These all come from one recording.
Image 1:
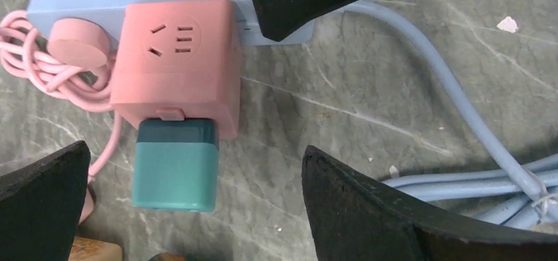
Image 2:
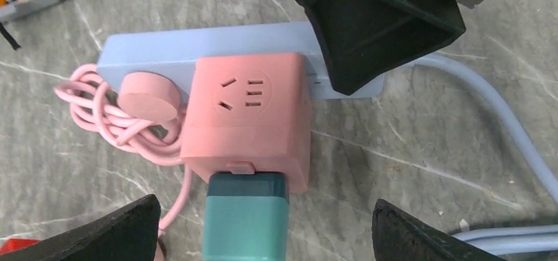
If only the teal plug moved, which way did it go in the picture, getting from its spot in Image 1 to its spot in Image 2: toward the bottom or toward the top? toward the bottom
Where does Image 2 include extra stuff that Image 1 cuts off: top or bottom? top
